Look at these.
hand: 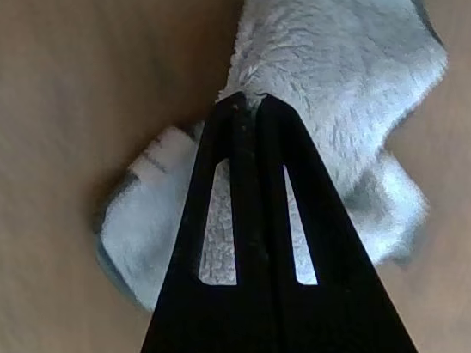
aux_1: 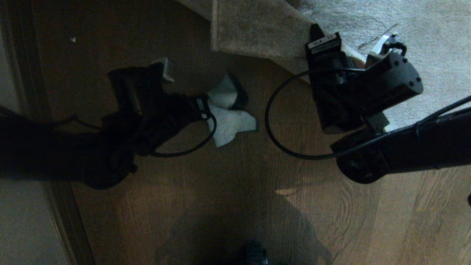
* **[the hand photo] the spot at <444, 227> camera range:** 30.4 cm
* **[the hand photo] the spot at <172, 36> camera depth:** 18.0 cm
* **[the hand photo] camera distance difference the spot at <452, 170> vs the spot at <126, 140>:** 9.6 cm
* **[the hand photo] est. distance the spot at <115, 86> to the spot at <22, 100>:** 3.0 cm
